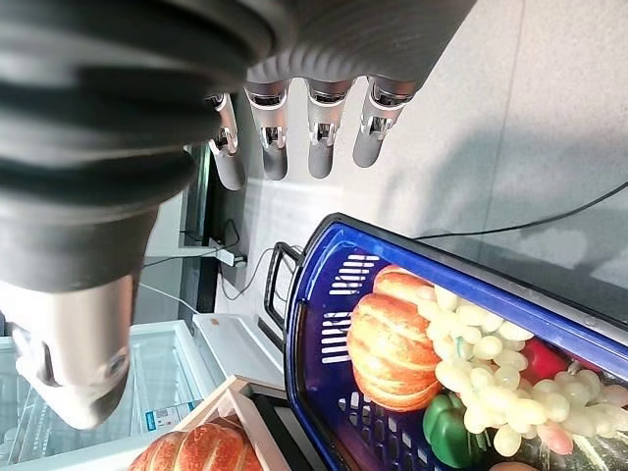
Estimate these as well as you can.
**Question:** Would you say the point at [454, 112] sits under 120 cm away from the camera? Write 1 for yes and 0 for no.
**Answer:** 1

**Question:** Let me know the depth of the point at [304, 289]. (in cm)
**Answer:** about 52.0 cm

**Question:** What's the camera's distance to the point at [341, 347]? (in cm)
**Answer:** about 56.3 cm

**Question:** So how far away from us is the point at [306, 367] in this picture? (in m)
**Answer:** about 0.534 m

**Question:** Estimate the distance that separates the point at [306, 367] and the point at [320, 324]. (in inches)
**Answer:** about 3.0 in

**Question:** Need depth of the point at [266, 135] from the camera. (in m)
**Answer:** about 0.158 m

